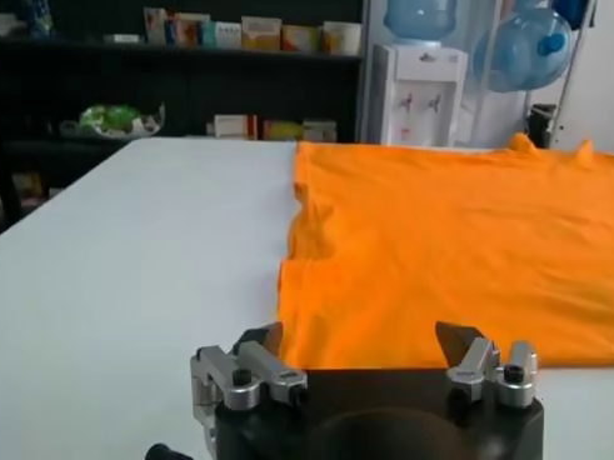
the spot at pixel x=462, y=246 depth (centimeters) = 36.1
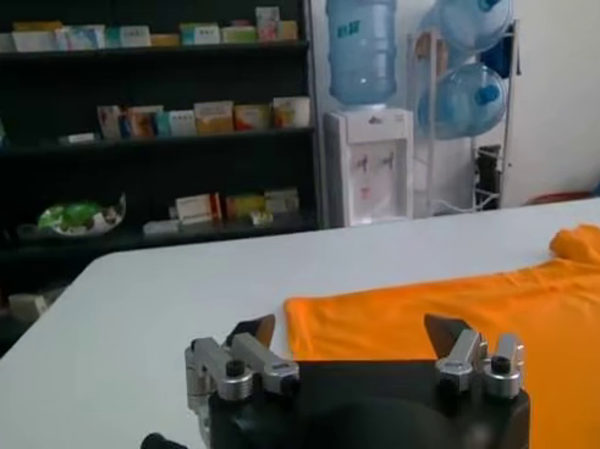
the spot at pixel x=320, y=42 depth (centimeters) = 168.9
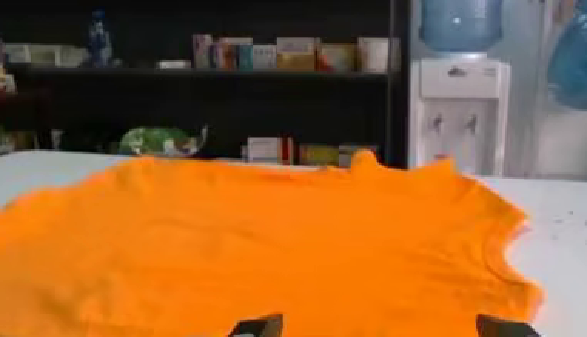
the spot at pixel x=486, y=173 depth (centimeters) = 156.3
